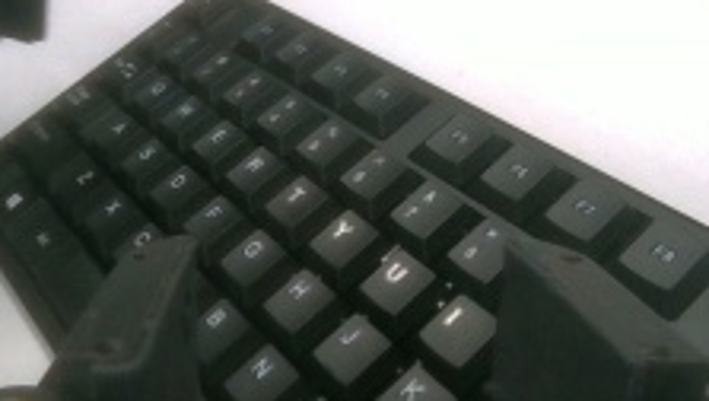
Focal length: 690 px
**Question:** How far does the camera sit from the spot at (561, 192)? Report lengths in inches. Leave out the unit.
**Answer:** 6.5

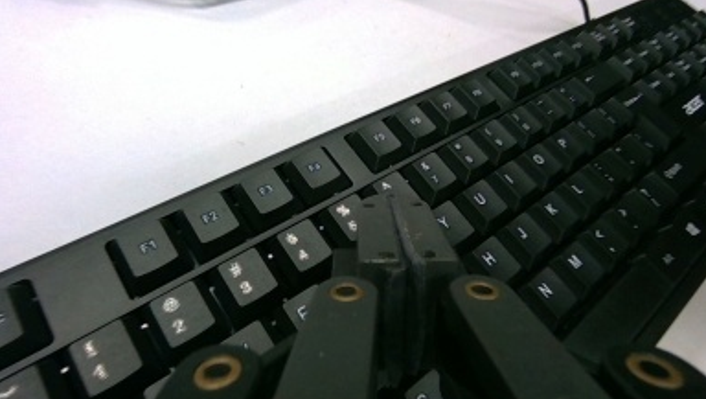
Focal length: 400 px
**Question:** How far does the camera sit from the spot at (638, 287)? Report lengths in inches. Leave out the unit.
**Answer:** 5.4

